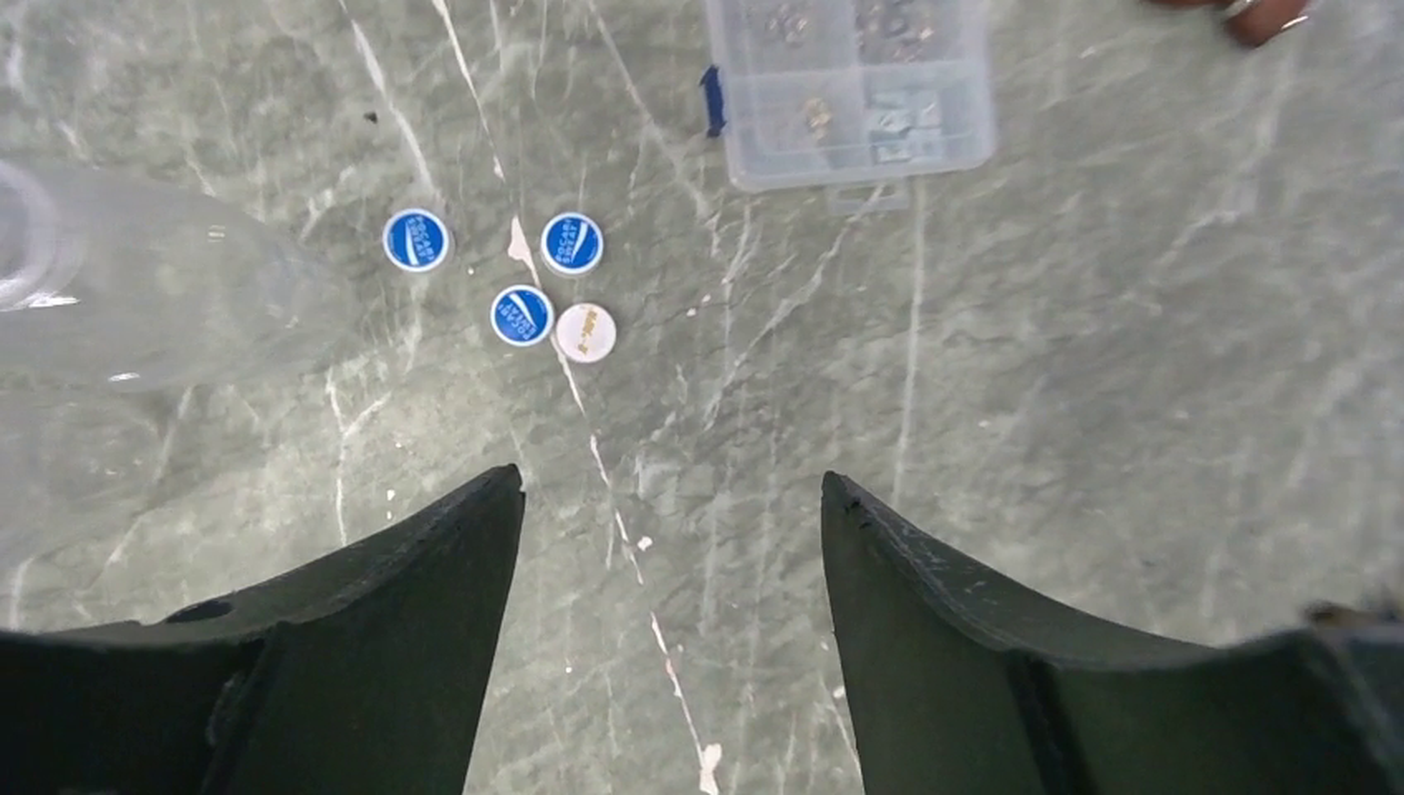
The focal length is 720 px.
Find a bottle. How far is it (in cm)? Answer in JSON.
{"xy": [163, 297], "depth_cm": 18.3}
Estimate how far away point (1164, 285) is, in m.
0.424
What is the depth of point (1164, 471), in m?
0.434
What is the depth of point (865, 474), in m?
0.396
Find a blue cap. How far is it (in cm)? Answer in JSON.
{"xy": [416, 239], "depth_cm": 32.8}
